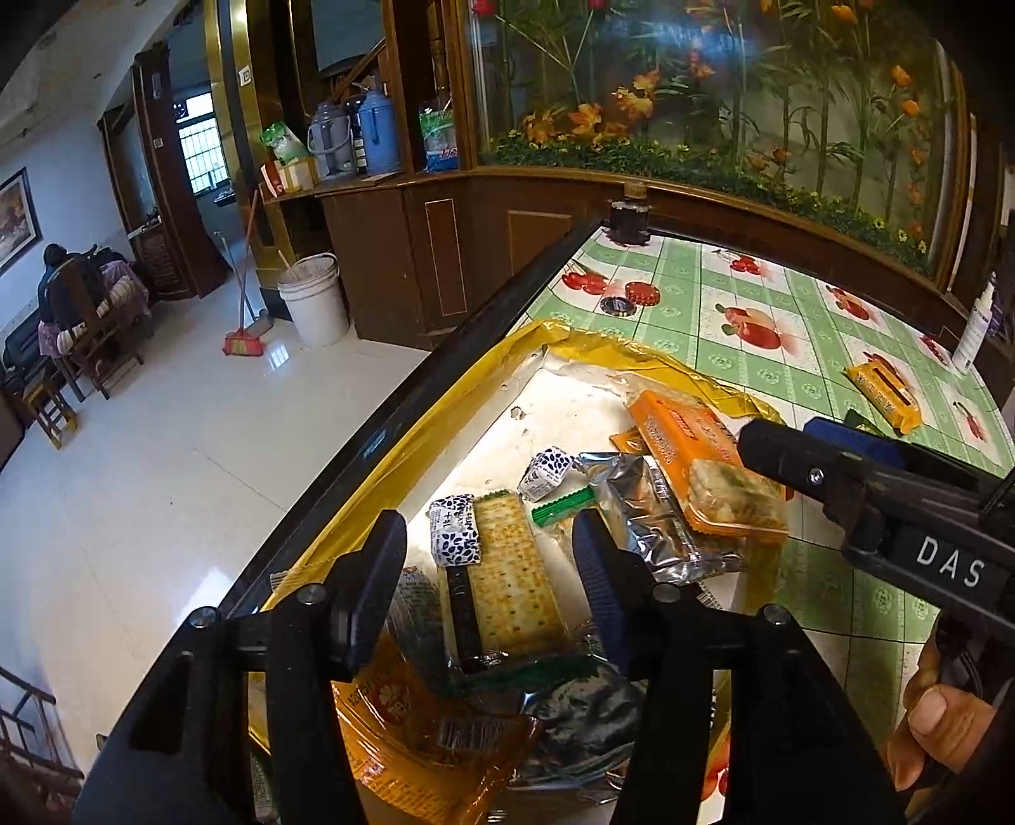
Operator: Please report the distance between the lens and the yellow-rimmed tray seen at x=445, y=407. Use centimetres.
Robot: Approximately 20.9 centimetres.
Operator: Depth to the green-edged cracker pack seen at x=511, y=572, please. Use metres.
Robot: 0.152 metres from the camera.
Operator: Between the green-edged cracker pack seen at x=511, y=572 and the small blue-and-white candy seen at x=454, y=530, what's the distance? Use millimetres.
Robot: Close to 30 millimetres.
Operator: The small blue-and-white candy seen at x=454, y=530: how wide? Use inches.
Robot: Maybe 0.8 inches.
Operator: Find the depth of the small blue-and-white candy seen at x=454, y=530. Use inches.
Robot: Around 6.3 inches.
